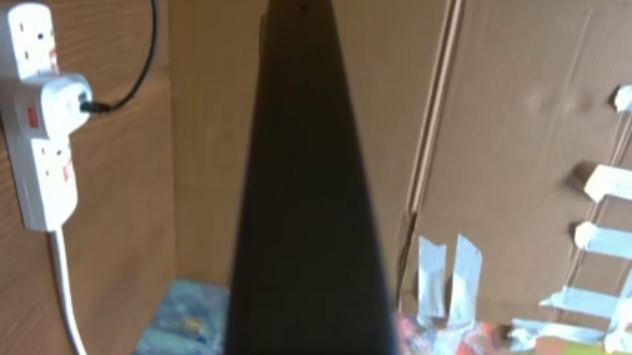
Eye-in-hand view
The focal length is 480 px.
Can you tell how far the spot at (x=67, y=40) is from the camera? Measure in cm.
48.5
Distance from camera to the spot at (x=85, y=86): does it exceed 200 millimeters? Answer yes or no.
Yes.
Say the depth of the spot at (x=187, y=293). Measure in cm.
99.1
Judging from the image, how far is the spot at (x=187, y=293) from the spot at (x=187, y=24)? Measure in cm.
54.0
